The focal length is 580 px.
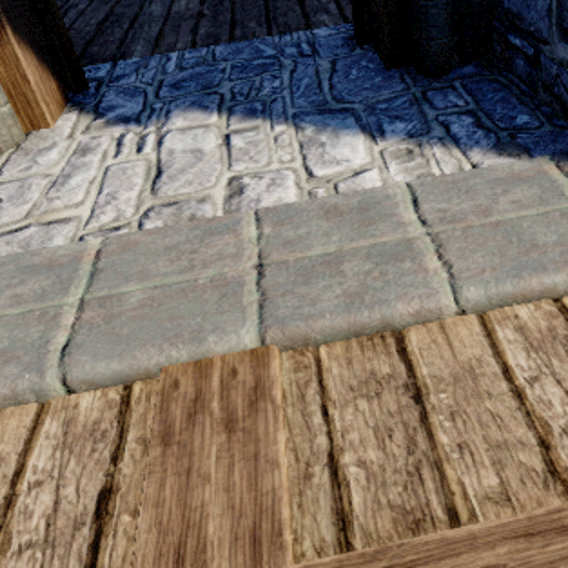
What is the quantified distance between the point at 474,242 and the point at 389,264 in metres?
0.27

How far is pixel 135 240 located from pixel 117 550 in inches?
39.8

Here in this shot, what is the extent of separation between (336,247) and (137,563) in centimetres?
96

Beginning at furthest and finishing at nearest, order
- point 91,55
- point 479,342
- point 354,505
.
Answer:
point 91,55
point 479,342
point 354,505

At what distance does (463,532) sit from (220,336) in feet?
2.53

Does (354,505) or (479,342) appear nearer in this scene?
(354,505)

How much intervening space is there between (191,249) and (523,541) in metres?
1.26

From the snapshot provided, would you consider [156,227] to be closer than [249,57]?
Yes

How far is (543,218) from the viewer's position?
1700 millimetres

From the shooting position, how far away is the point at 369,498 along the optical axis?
4.14 ft

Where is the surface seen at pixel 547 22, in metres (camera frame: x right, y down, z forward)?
(1.02, -1.01, 2.04)

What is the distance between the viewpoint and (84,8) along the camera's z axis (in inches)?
196

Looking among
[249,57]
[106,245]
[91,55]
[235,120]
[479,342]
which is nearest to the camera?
[479,342]

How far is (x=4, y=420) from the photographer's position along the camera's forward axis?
165cm

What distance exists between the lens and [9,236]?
2.21 meters

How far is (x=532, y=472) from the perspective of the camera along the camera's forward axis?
1218 millimetres

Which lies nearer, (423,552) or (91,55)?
(423,552)

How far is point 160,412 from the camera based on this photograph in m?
1.51

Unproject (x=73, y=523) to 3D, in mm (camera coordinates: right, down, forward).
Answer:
(-437, 499, 1379)

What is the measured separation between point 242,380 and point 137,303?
0.44 meters

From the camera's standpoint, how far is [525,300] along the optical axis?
1.56m

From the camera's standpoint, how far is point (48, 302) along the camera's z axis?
186 centimetres

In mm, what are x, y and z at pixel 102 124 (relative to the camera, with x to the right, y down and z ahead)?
(-865, -789, 2873)
